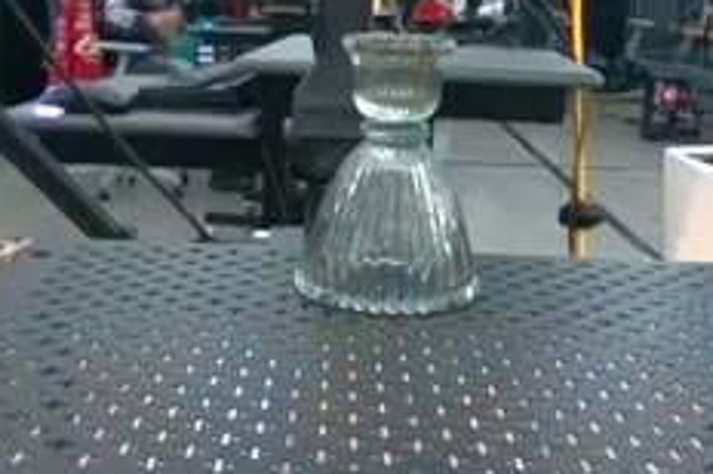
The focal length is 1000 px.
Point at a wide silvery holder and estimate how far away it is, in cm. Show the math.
Location: (388, 260)
Opposite edges: (385, 311), (402, 34)
Size in pixels = √((402 − 385)² + (311 − 34)²) = 278 px
True size ≈ 9.6 cm
Depth = focal length × true size ÷ size in pixels = 1000 × 9.6 ÷ 278 = 34.5 cm
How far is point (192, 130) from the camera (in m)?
1.288
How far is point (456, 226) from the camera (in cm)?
36.2
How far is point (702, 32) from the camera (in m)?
4.941
